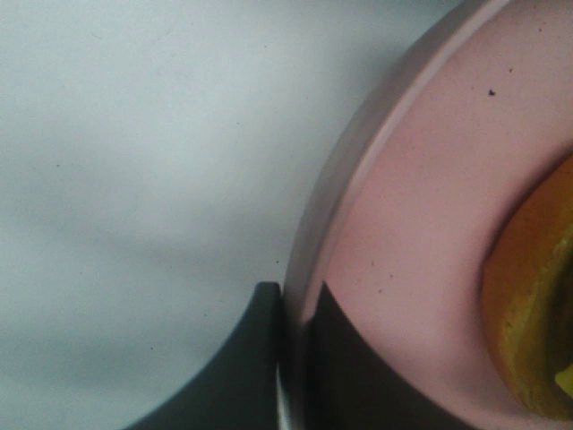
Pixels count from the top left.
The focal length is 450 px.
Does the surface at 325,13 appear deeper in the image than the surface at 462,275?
Yes.
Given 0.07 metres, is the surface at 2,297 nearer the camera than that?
No.
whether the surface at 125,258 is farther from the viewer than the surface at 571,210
Yes.
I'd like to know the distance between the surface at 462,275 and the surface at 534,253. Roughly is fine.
0.02 metres.
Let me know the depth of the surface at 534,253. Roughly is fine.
0.13 metres.
